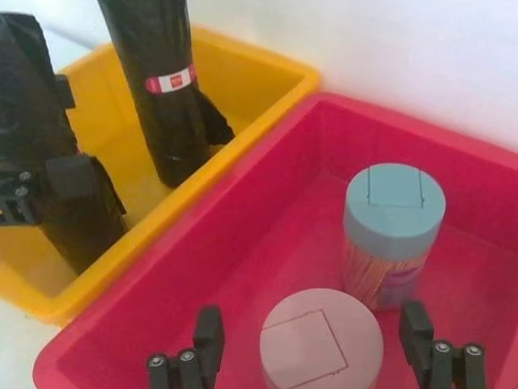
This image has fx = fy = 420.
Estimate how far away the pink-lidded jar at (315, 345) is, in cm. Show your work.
Physical size ≈ 4.8 cm
Edges: (260, 345), (382, 345)
Size in the image = 382 - 260 = 122 px
Distance = focal length · physical size / size in the image = 420 · 4.8 / 122 = 16.5 cm
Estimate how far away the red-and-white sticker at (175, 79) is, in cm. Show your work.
Physical size ≈ 3.2 cm
Edges: (147, 88), (196, 74)
Size in the image = √((196 - 147)² + (88 - 74)²) = 51 px
Distance = focal length · physical size / size in the image = 420 · 3.2 / 51 = 26.4 cm
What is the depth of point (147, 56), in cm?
24.2
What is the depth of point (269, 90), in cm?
32.8
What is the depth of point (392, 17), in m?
0.255
